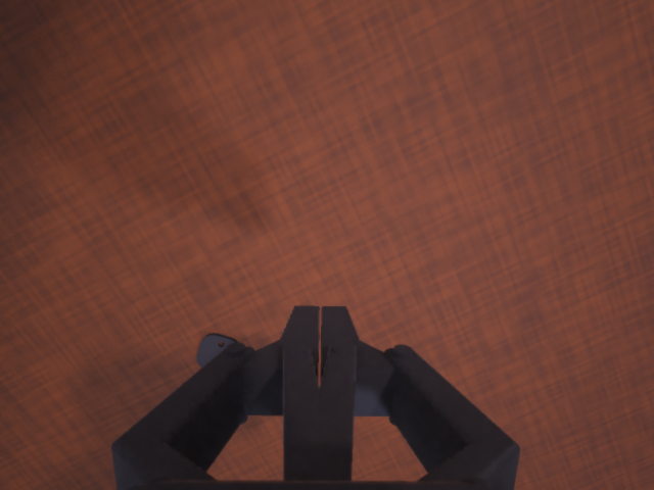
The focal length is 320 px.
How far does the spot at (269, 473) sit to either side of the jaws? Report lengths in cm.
That's 3.7 centimetres left.

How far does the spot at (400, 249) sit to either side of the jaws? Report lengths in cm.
That's 4.7 centimetres right.

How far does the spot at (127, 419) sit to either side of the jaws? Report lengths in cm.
That's 12.8 centimetres left.

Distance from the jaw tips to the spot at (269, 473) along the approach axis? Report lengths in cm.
About 8.0 centimetres, forward only.

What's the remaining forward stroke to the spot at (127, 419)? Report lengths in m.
I'd say 0.077 metres.

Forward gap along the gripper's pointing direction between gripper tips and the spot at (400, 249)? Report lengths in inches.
3.1 inches or so.

